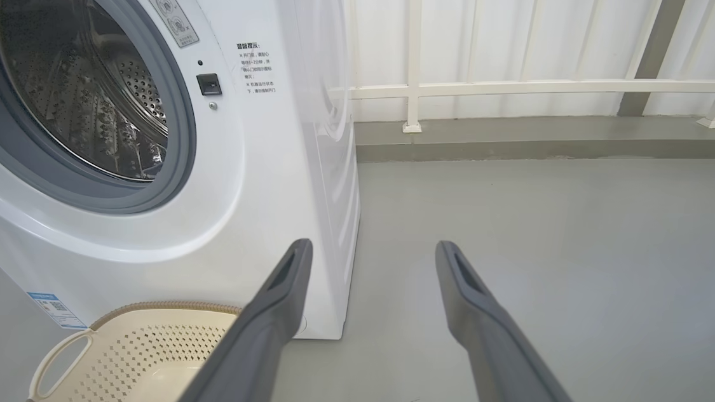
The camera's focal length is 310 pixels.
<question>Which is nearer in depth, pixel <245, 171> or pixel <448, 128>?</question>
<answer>pixel <245, 171></answer>
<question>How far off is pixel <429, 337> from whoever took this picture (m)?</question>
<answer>0.546</answer>
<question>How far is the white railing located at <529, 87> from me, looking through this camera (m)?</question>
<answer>1.040</answer>
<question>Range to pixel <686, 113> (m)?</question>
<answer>1.049</answer>
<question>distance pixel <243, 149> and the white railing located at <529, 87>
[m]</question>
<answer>1.053</answer>
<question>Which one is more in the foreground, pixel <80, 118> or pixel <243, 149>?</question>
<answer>pixel <243, 149></answer>
